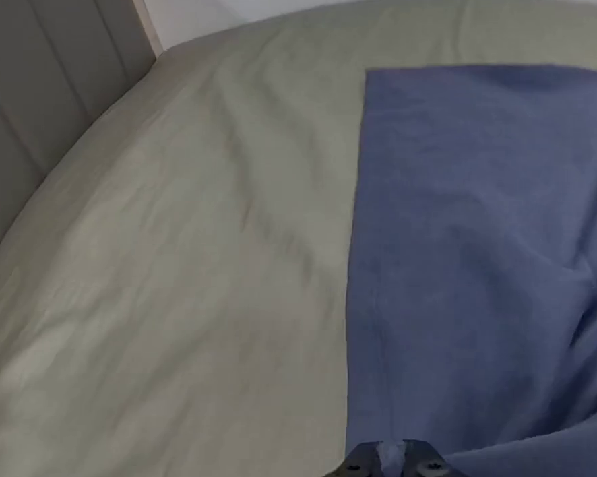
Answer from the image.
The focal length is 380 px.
Operator: Is the spot at [563, 323] more in the foreground than the spot at [101, 150]? (Y/N)
Robot: Y.
Operator: How much larger is the depth of the spot at [362, 122] than that of the spot at [273, 354] (cm)?
Robot: 13.9
Operator: Distance, the spot at [248, 13] to the spot at [273, 354] (cm)?
Robot: 86.4
Operator: If I'm looking through this camera, how far away is the spot at [248, 13] (cm)?
Robot: 82.3
Operator: What's the difference between how far the spot at [310, 11] is and how far the spot at [583, 292] is from the camera (cm)?
Robot: 59.0
